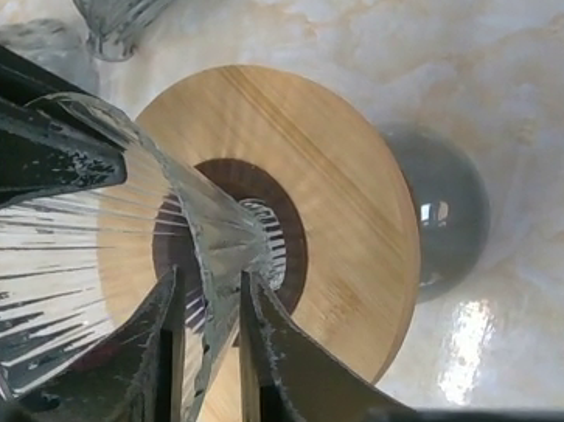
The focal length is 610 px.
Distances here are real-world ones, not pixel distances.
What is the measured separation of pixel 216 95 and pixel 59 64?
24.1 centimetres

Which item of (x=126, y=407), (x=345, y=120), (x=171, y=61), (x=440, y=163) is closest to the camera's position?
(x=126, y=407)

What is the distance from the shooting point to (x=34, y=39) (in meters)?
0.40

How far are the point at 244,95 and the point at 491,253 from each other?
0.16m

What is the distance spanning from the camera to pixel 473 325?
0.30 m

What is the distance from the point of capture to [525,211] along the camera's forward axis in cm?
28.5

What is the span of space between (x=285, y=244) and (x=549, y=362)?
0.17 meters

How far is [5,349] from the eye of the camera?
19.6cm

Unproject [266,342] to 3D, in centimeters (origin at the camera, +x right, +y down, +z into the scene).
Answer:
(-0.3, 2.1, 9.9)

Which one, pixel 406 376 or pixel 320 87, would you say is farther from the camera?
pixel 406 376

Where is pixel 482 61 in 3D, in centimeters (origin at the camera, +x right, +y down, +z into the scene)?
(9.3, -7.0, 29.2)

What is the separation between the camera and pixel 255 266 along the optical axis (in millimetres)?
171

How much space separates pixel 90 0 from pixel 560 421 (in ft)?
1.15

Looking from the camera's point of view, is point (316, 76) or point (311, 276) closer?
point (311, 276)

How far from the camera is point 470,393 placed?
0.990 feet

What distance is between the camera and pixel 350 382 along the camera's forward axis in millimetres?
84

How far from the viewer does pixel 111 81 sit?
1.362 feet

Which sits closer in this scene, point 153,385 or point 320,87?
point 153,385

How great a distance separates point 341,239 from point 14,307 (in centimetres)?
11.4

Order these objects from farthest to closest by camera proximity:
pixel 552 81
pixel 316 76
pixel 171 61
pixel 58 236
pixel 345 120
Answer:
pixel 171 61
pixel 316 76
pixel 552 81
pixel 58 236
pixel 345 120

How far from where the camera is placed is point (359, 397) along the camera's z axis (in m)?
0.08

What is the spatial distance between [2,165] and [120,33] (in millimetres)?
248

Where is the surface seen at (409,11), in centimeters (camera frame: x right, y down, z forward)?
(6.3, -10.0, 30.8)
